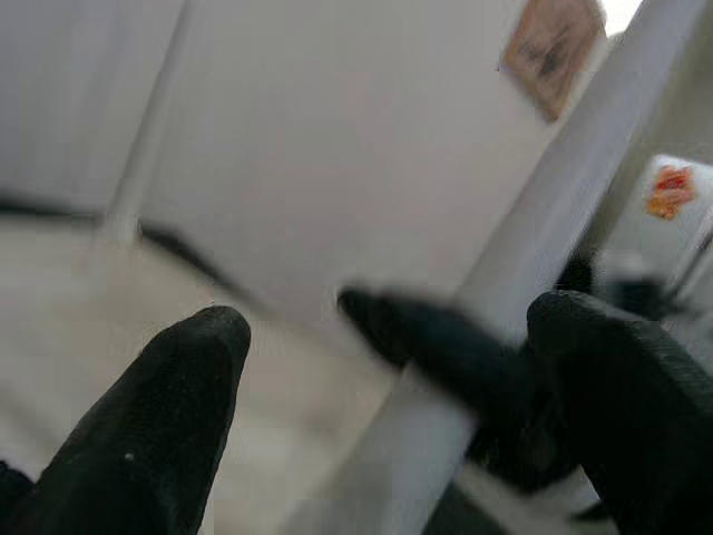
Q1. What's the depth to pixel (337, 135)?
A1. 83.1 cm or so.

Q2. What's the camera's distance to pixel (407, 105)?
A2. Its depth is about 85.6 cm.

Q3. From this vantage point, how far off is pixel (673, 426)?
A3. Somewhere near 6.1 cm.

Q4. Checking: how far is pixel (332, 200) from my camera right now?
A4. Depth: 86.0 cm.

